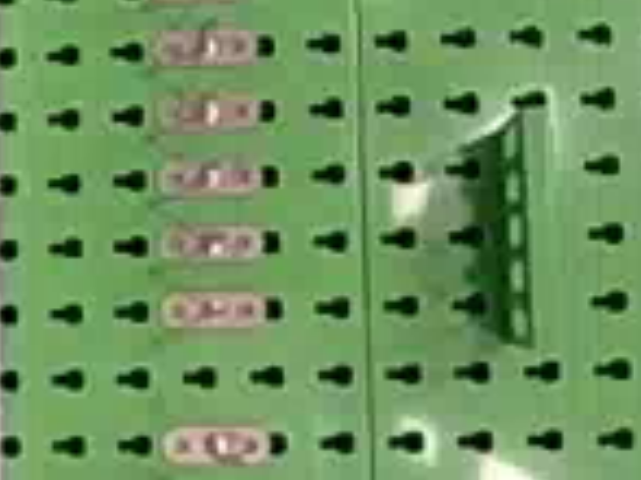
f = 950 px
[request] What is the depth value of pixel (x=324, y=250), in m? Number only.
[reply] 0.713
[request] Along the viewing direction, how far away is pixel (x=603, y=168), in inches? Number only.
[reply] 29.4
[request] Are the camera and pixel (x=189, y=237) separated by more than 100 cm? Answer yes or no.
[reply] No.
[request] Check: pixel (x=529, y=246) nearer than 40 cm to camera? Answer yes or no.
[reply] No.
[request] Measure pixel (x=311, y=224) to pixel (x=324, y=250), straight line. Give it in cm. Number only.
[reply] 2.2
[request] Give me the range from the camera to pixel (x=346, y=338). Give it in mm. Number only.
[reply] 712
